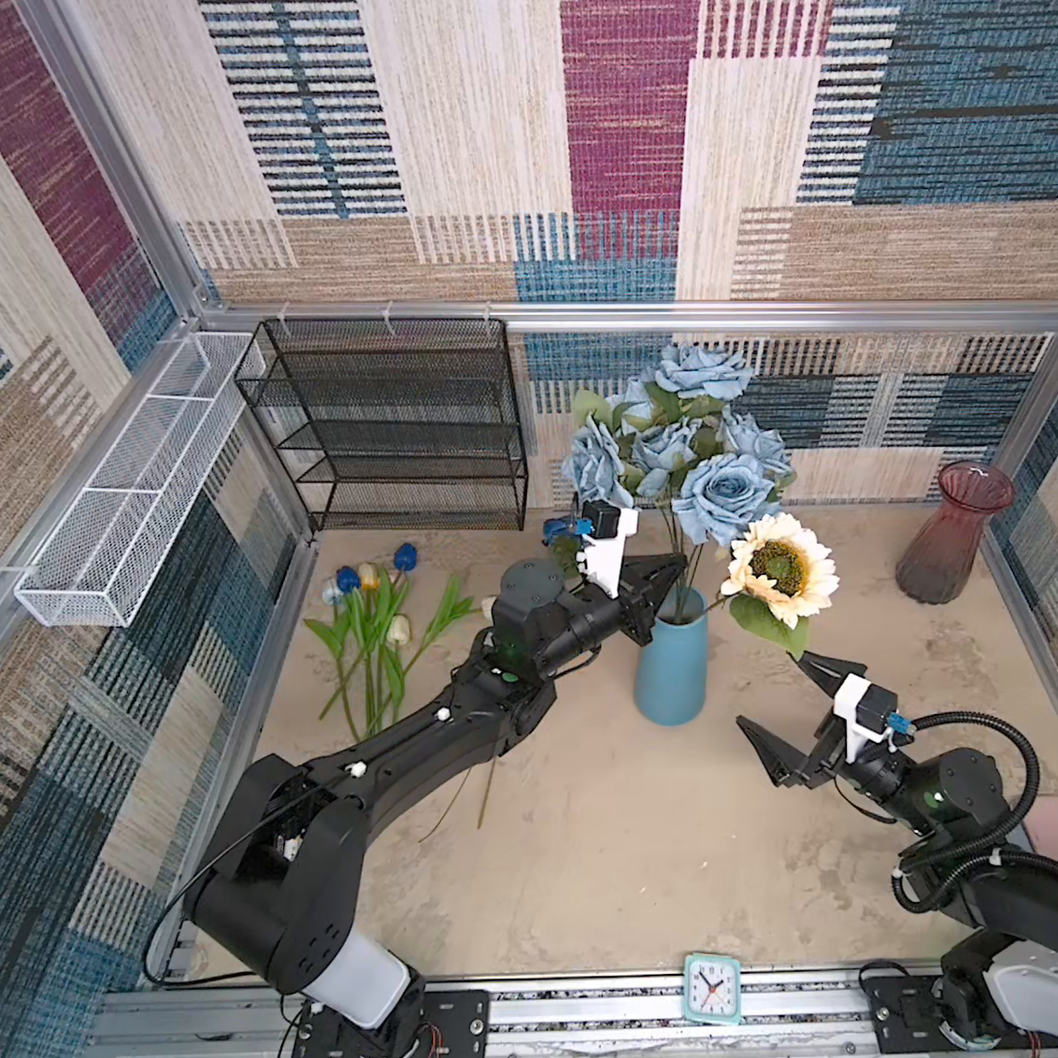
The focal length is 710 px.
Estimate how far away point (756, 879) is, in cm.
85.4
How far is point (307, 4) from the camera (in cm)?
70.9
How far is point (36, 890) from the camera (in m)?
0.685
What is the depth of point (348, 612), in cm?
107.0
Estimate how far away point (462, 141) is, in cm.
81.2
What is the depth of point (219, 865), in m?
0.460
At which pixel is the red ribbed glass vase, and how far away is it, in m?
(936, 568), 1.069 m
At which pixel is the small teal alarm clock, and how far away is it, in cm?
(710, 983), 75.7 cm
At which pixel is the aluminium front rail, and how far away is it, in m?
(797, 1053), 0.737 m
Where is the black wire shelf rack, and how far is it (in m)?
(377, 424), 1.121 m
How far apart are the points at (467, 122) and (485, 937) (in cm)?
91.9
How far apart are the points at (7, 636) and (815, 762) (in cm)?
73.3
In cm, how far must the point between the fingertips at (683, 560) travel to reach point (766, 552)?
16.6
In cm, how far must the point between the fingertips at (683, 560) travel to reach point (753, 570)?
16.9
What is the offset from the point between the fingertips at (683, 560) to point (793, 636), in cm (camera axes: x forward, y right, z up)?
-14.2, 8.5, -7.2
